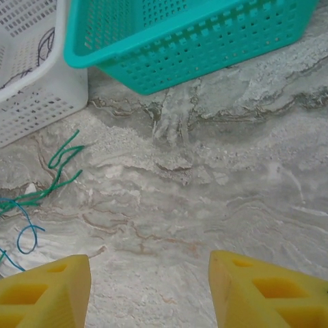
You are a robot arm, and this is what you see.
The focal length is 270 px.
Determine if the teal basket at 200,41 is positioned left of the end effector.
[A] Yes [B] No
[B] No
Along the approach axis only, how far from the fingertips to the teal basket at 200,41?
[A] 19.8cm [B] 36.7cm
[A] 19.8cm
